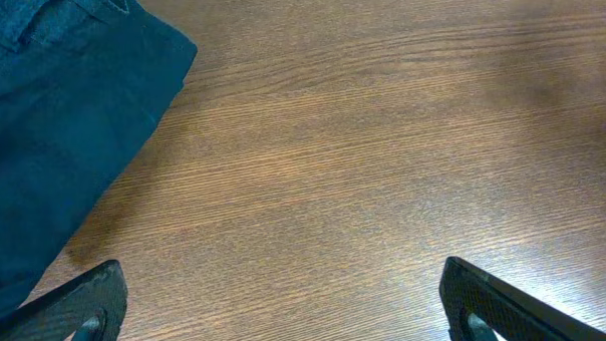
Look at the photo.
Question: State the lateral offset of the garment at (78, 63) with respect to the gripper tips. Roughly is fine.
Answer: Left 0.12 metres.

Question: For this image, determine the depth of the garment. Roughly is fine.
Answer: Approximately 0.19 metres.

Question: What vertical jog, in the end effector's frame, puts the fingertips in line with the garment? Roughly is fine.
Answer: Up 0.04 metres.

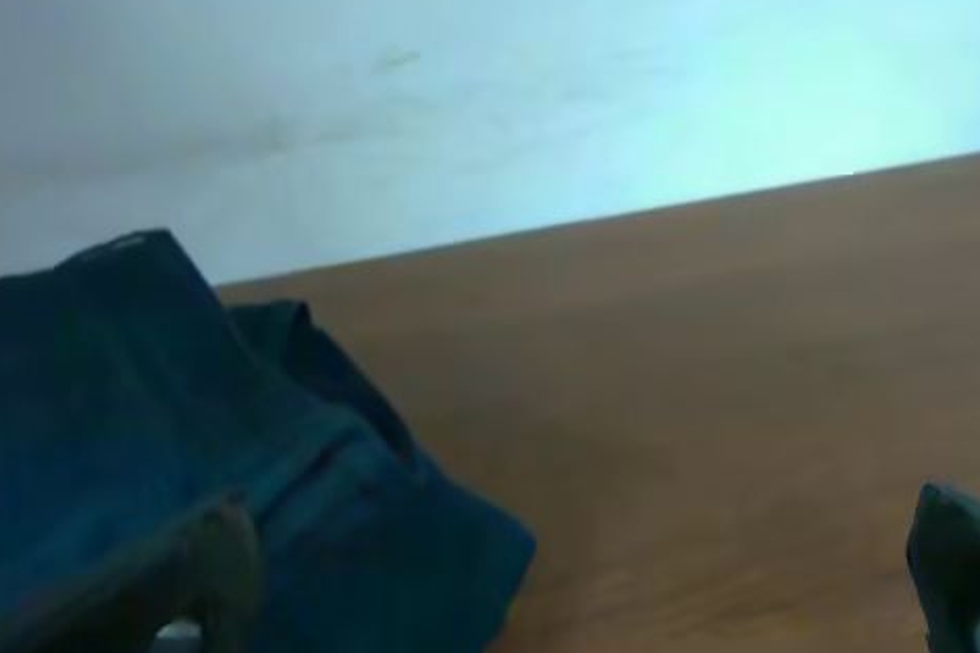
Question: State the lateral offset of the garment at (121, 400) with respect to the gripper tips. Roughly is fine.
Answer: Left 0.17 metres.

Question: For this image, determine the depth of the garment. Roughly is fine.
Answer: Approximately 0.24 metres.

